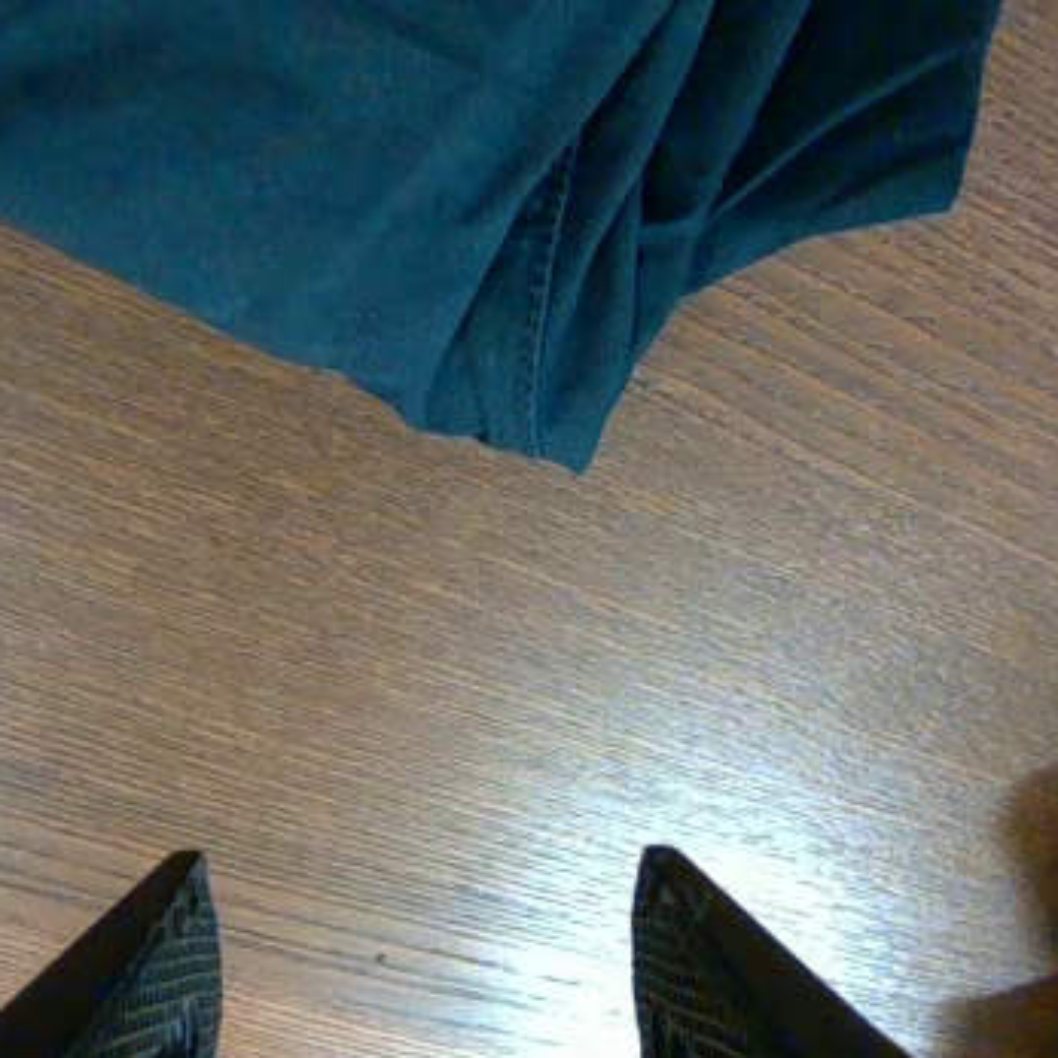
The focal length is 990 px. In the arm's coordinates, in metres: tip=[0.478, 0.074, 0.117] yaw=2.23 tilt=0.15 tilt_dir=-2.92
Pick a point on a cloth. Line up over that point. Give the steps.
Cloth: pixel (434, 187)
Spot straight below the gripper: (393, 527)
Gap right in the picture: about 0.005 m
Gap up in the picture: about 0.067 m
Picture right, in the arm's axes = (cos(yaw), sin(yaw)) = (cos(2.23), sin(2.23)) = (-0.612, 0.790)
Picture up, in the arm's axes = (-sin(yaw), cos(yaw)) = (-0.790, -0.612)
Move = gap right * picture right + gap up * picture up = 0.005 * (-0.612, 0.790) + 0.067 * (-0.790, -0.612) = (-0.056, -0.037) m
Target = tip + move = (0.478, 0.074) + (-0.056, -0.037) = (0.422, 0.037) m
Length of the move = sqrt((-0.056)^2 + (-0.037)^2) = 0.067 m
Lined up to begin with (within 0.02 m)? 0.067 >= 0.02, so no
